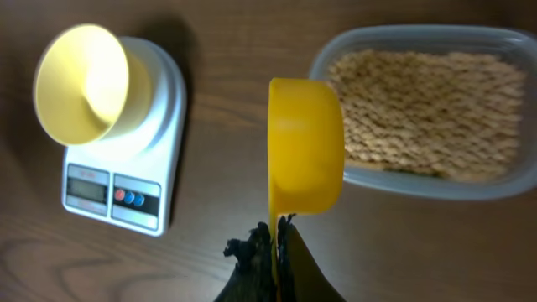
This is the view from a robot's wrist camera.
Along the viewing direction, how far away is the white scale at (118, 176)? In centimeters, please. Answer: Around 31.7 cm
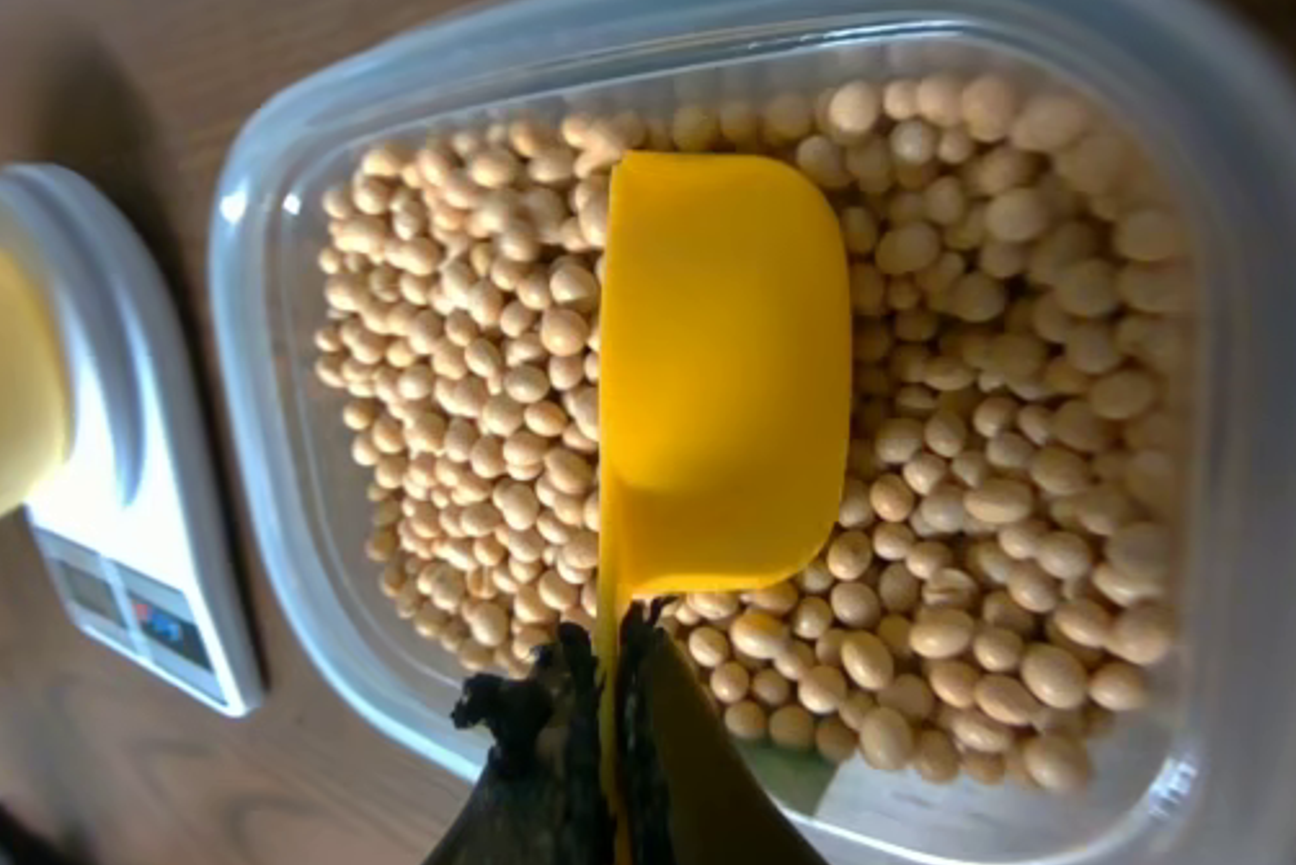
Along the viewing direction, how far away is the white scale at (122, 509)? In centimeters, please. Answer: Around 32.0 cm
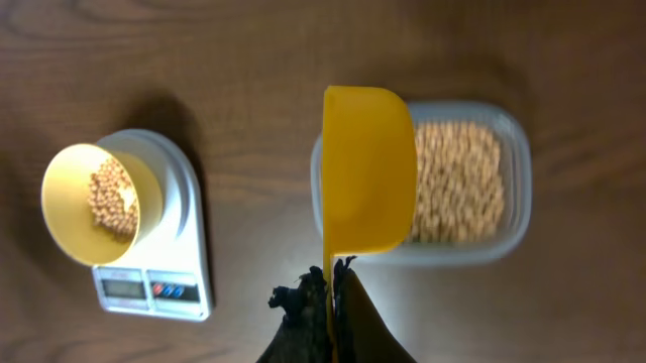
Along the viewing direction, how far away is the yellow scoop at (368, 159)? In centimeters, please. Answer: Around 9.9 cm
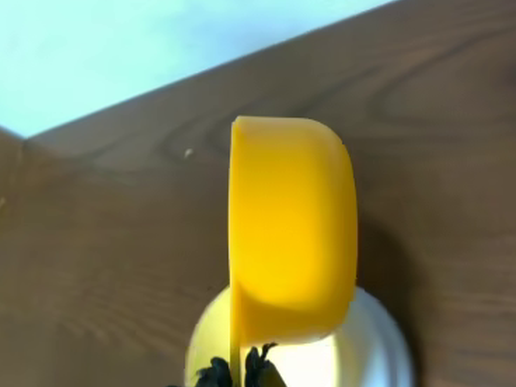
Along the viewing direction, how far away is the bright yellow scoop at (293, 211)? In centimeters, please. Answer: Around 10.1 cm
